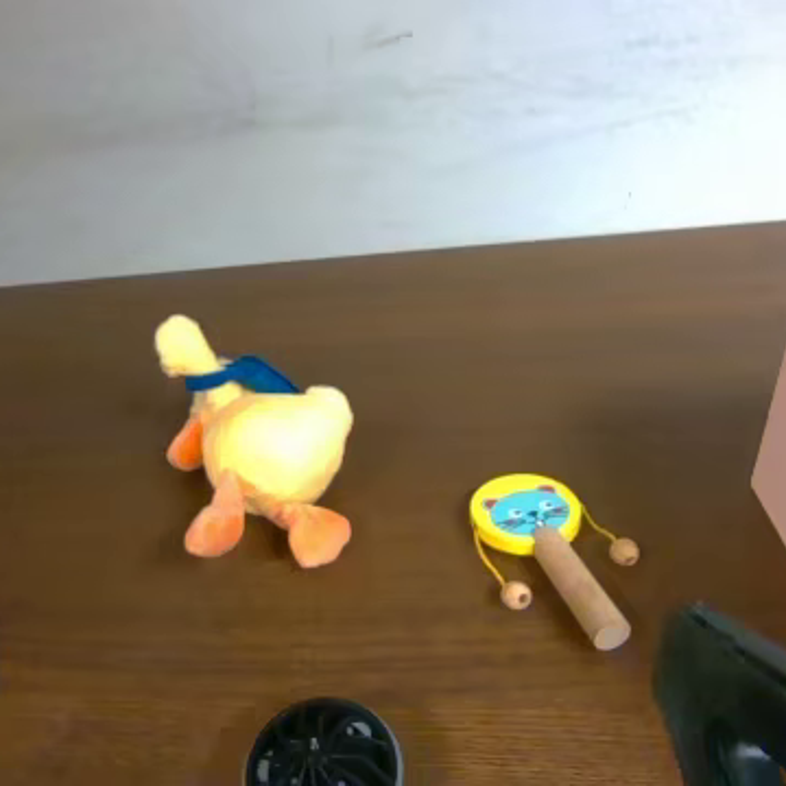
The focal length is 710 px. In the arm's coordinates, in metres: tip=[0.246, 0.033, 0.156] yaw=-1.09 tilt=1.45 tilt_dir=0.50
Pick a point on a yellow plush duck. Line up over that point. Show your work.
Yellow plush duck: pixel (265, 437)
Where the gripper would land: below the picture
Gap right in the picture ≈ -0.046 m
Gap up in the picture ≈ 0.208 m
Picture right, in the arm's axes = (cos(yaw), sin(yaw)) = (cos(-1.09), sin(-1.09)) = (0.462, -0.887)
Picture up, in the arm's axes = (-sin(yaw), cos(yaw)) = (0.887, 0.462)
Move = gap right × picture right + gap up × picture up = -0.046 × (0.462, -0.887) + 0.208 × (0.887, 0.462) = (0.163, 0.137) m
Target = tip + move = (0.246, 0.033) + (0.163, 0.137) = (0.409, 0.170) m
Distance to move = √(0.163² + 0.137²) = 0.213 m
Lined up before moving (within 0.02 m)? 0.213 ≥ 0.02, so no
